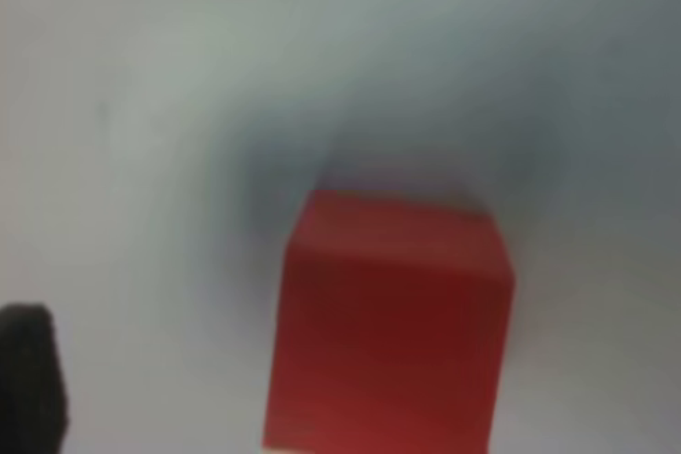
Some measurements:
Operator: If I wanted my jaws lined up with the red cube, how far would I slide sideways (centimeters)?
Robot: right 0.3cm
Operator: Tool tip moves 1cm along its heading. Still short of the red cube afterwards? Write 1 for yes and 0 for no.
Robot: 1
